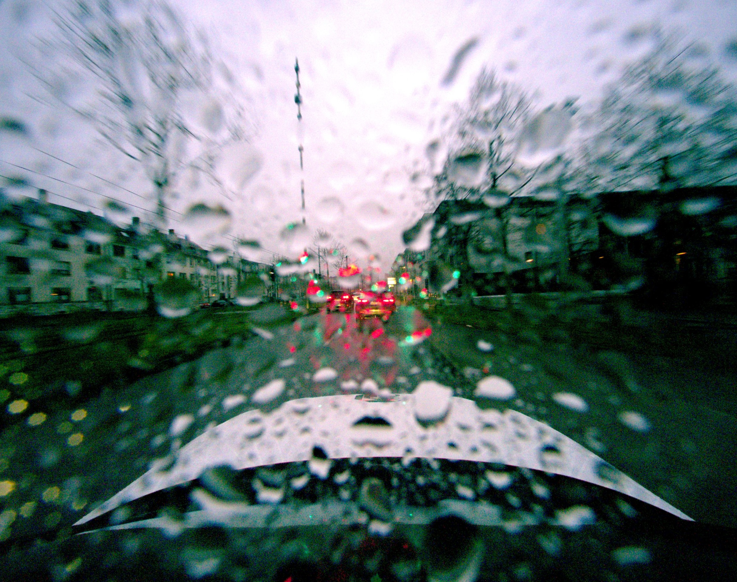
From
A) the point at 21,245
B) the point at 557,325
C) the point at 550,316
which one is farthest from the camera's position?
the point at 21,245

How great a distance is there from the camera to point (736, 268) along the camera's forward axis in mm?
11702

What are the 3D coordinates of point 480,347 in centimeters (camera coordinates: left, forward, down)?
(-259, 665, 140)

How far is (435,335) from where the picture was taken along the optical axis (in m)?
8.82

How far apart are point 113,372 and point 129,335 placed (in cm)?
751

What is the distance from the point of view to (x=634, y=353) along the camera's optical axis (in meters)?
5.33

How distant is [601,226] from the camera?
17.1 meters

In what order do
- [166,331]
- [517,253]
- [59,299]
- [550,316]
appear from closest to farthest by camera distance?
[550,316], [166,331], [59,299], [517,253]

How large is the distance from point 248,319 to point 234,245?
2263cm

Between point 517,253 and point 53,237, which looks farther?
point 517,253

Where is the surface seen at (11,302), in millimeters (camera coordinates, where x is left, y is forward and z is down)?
(37558, 28602, 1380)

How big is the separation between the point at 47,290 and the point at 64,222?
31.5ft

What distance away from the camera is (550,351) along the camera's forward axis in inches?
236

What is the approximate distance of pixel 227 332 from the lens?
9.38 m

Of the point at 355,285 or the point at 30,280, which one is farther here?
the point at 30,280

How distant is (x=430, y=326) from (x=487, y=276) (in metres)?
61.8

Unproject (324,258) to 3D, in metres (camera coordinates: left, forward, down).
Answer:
(6.08, 33.93, -3.81)

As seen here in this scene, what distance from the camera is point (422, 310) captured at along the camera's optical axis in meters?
16.8

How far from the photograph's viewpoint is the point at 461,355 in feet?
19.6

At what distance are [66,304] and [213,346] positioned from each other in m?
41.6

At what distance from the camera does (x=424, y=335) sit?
355 inches

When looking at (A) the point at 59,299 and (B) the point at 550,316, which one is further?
(A) the point at 59,299

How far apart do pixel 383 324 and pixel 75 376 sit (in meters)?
9.07
